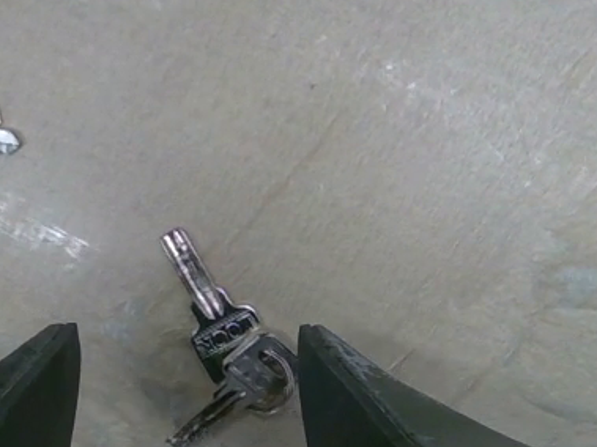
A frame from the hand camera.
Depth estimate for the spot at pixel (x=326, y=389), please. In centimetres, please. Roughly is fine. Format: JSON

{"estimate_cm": 12}

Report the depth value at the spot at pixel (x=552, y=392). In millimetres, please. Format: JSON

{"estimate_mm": 174}

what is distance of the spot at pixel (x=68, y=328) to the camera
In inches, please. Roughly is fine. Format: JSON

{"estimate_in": 5}

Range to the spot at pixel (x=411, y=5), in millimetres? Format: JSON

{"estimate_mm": 163}

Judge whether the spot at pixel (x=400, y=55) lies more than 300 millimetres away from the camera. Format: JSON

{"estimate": false}

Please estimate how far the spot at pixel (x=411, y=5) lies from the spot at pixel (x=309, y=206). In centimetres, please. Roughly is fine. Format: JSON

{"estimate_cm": 5}

